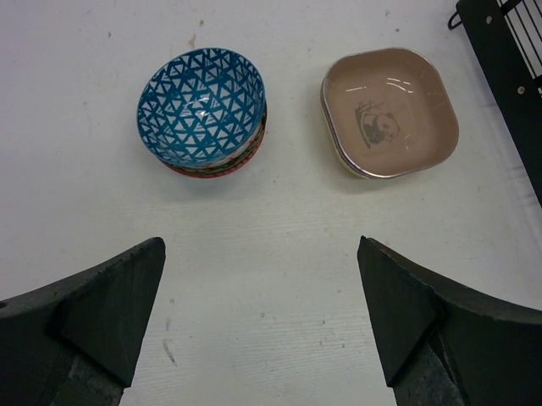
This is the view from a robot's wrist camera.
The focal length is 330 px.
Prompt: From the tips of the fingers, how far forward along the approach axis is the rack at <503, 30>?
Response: 12.6in

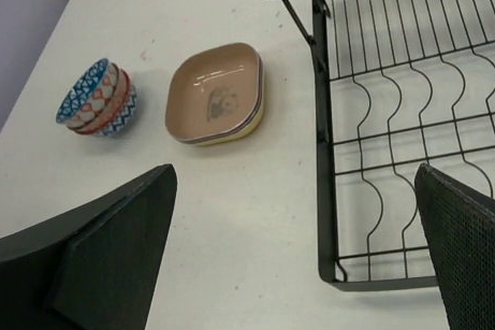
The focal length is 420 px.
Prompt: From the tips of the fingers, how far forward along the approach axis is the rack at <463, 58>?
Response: 10.9in

